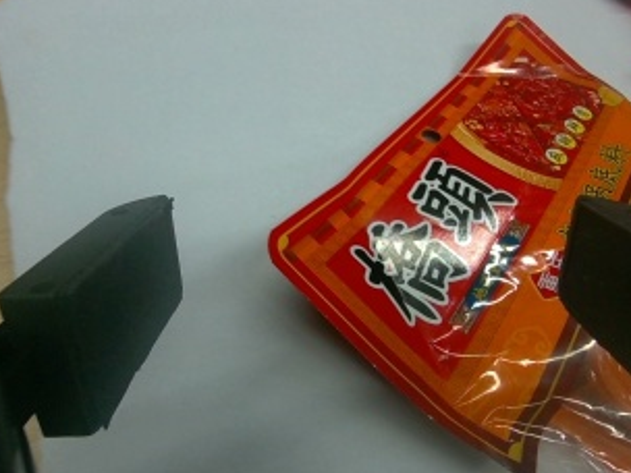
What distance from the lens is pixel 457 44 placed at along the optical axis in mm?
224

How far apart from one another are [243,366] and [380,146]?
3.65 inches

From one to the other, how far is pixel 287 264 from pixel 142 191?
0.202ft

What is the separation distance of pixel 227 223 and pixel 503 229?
92 mm

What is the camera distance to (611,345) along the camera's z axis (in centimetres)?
7.9

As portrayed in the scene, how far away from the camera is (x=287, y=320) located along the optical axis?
0.133m

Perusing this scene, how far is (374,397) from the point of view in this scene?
0.405 feet

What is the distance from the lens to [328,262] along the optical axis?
0.424 ft

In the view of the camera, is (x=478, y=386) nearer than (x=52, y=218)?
Yes

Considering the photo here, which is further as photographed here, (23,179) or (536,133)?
(536,133)

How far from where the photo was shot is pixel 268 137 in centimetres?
17.3

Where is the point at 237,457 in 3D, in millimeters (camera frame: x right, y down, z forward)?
(-19, 54, 112)

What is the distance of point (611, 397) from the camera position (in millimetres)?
112

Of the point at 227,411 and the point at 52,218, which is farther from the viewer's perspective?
the point at 52,218

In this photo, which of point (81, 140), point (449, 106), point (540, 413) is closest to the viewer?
point (540, 413)

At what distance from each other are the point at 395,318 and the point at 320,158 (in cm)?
7.2

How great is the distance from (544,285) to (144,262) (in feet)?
0.371

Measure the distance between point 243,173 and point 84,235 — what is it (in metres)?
0.086

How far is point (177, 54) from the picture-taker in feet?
0.634

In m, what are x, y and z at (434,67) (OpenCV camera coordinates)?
(0.057, -0.080, 0.210)

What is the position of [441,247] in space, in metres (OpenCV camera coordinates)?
(0.040, 0.004, 0.141)

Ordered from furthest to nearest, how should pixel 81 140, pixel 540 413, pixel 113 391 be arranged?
1. pixel 81 140
2. pixel 540 413
3. pixel 113 391

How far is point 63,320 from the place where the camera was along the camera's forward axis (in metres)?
0.062
